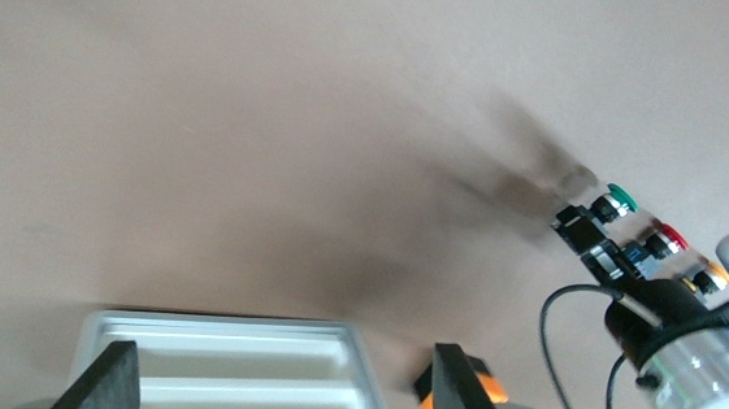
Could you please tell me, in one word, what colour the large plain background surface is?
Beige
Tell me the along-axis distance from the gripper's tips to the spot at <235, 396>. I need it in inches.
approximately 12.1 inches
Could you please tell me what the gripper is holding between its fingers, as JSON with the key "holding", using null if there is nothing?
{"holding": null}
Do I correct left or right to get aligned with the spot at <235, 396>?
left
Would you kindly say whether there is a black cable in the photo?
Yes, on the right side.
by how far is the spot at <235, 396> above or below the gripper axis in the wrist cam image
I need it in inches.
6.9 inches down
